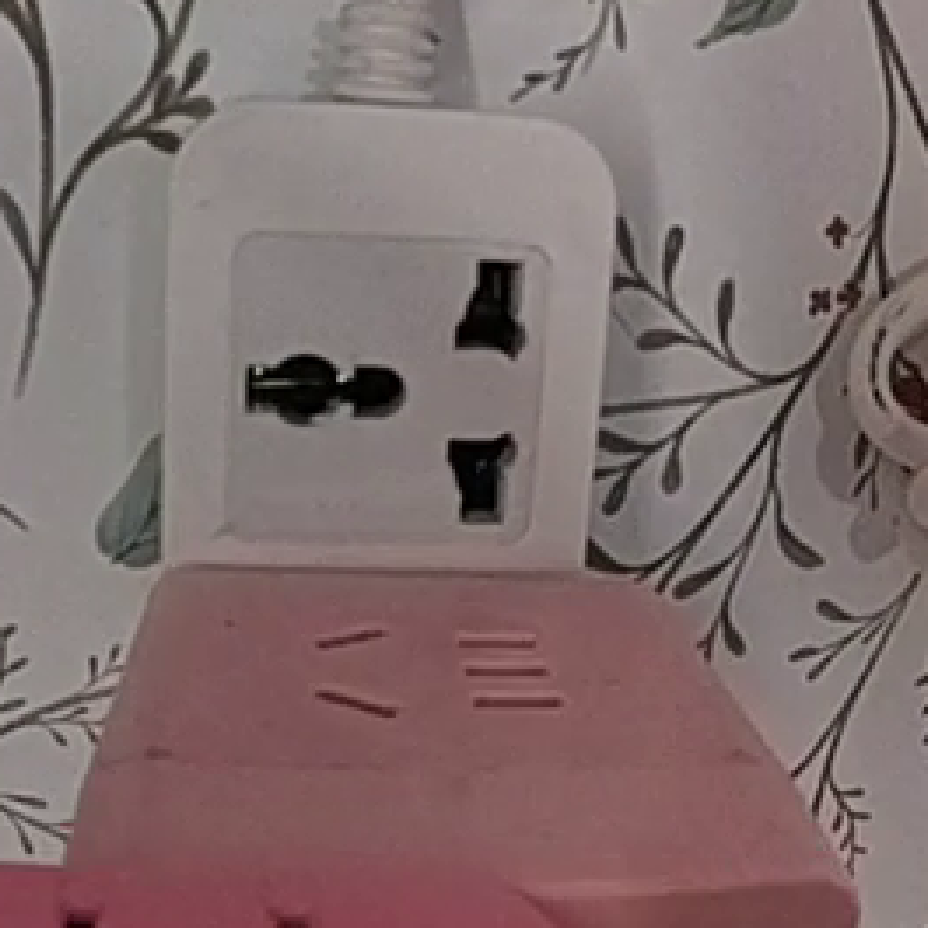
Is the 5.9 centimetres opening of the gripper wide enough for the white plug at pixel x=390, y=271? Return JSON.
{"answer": true}

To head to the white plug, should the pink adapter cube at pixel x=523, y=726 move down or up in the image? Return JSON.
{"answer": "up"}

